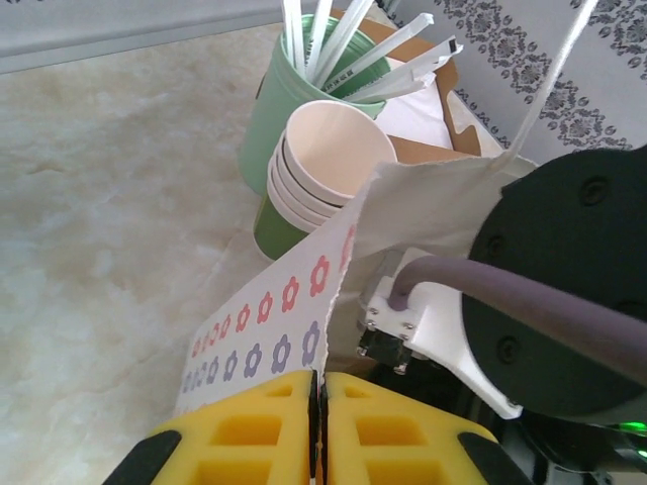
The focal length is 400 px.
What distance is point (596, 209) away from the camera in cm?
7.7

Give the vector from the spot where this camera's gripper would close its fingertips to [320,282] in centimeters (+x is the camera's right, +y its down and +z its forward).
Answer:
(0.1, -2.3, 3.2)

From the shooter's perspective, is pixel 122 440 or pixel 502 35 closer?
pixel 122 440

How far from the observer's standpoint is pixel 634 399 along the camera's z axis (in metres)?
0.06

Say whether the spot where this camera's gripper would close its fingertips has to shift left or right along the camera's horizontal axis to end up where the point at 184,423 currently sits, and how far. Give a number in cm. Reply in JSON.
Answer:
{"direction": "left", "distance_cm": 2.3}

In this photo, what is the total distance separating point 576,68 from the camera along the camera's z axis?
601 millimetres

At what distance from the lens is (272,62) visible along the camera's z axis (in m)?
0.33

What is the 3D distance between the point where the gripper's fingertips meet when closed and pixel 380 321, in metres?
0.08

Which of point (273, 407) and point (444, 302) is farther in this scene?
point (444, 302)

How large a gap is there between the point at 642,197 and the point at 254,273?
345 millimetres

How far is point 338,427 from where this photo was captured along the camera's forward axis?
0.215 feet

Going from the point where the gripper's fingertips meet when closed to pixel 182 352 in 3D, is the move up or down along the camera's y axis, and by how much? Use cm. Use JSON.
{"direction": "down", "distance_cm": 5.6}

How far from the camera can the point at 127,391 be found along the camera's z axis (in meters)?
0.31

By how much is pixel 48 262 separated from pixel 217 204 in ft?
0.51

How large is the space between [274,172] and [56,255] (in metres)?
0.20

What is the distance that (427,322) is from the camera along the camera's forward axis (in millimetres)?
165

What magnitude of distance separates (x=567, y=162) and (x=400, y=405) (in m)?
0.06

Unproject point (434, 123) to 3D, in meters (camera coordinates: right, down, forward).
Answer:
(0.172, -0.179, 0.581)

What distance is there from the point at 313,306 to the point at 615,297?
0.254 feet

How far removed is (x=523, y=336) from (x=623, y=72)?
674mm

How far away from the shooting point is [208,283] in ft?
1.21

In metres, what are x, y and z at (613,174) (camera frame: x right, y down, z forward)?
(0.057, -0.014, 0.076)

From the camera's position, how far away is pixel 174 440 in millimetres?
61

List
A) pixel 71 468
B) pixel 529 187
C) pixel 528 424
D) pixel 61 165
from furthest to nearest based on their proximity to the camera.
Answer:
pixel 61 165, pixel 71 468, pixel 528 424, pixel 529 187

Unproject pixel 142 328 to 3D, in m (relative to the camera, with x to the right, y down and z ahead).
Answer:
(-0.146, 0.070, 0.331)

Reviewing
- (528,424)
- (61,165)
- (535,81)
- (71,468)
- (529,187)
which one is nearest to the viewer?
(529,187)
